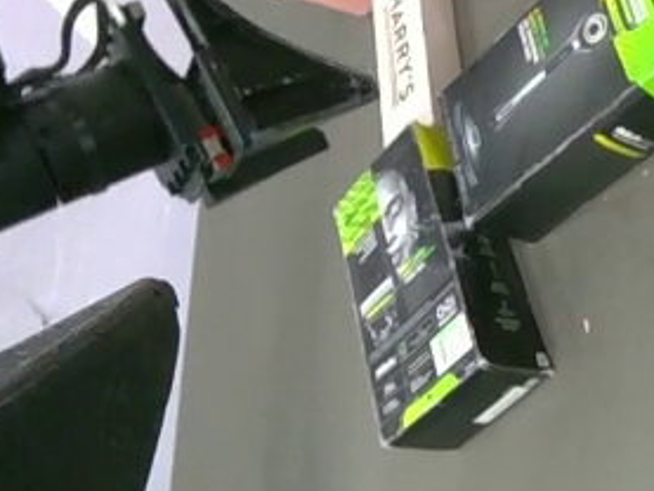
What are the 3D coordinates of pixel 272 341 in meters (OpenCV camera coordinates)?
(-0.043, 0.080, 0.813)

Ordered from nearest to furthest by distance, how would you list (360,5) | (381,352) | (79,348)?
1. (79,348)
2. (381,352)
3. (360,5)

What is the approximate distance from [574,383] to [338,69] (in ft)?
0.700

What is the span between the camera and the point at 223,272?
3.060 ft

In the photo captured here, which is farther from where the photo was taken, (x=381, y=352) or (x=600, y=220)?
(x=381, y=352)

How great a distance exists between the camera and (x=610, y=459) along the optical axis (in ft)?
1.550

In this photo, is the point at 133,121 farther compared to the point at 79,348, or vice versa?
the point at 133,121

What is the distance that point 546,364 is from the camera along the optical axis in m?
0.517

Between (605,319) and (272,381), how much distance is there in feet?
1.217

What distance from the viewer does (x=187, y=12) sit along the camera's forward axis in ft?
1.462

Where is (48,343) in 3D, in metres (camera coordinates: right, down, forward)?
(-0.033, 0.011, 0.118)

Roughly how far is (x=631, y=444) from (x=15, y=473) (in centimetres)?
41.2

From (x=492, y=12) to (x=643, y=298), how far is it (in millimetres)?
254

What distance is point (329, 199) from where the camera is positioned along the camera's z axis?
77.5 cm

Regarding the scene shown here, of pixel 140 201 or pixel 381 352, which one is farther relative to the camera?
pixel 140 201

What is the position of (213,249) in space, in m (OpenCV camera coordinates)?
(-0.110, 0.002, 0.962)

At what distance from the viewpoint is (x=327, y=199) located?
2.555 ft

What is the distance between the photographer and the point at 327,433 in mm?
711

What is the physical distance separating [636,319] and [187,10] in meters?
0.274

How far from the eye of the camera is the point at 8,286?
3.236ft

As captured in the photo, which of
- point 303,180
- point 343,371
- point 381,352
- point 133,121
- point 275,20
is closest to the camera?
point 133,121

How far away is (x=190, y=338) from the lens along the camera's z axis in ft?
3.175

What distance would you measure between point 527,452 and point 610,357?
79mm
